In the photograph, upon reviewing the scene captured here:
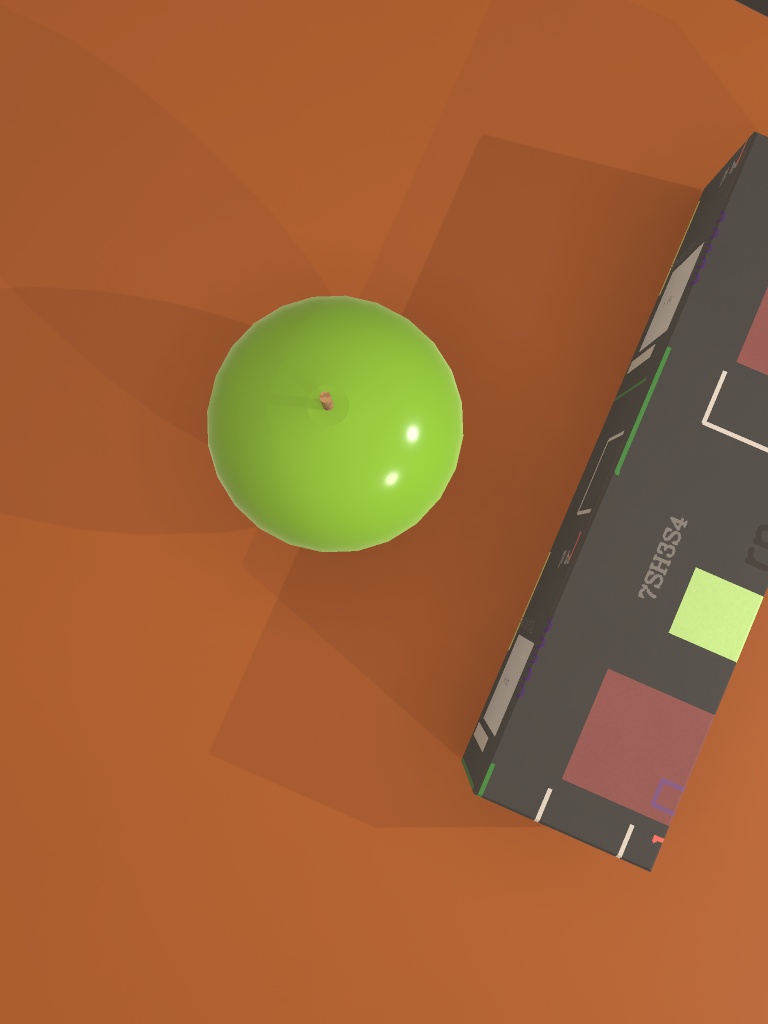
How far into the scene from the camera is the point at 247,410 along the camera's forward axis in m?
0.19

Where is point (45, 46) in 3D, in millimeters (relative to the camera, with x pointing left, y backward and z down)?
(106, -258, -146)

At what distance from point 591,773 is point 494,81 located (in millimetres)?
207

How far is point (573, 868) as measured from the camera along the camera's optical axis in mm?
245

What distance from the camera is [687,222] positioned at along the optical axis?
10.05 inches

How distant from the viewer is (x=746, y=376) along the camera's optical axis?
0.709 feet

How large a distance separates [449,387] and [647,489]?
0.06 metres

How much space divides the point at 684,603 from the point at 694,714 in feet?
0.09

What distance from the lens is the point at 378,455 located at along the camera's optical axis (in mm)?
192

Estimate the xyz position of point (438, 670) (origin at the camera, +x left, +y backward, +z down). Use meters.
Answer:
(-0.016, -0.248, 0.048)

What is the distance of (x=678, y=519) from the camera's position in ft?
0.70

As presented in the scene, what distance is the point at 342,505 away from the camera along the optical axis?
0.20 meters

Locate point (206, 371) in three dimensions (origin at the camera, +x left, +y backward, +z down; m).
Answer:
(0.054, -0.253, -0.043)

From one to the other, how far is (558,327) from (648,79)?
0.08 m

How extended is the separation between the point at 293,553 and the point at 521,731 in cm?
8.6

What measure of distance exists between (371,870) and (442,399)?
14.2 cm

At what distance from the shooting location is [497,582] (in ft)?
0.82

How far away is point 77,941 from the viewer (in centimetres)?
24.4

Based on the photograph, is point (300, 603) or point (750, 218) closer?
point (750, 218)

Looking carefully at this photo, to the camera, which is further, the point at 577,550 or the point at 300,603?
the point at 300,603
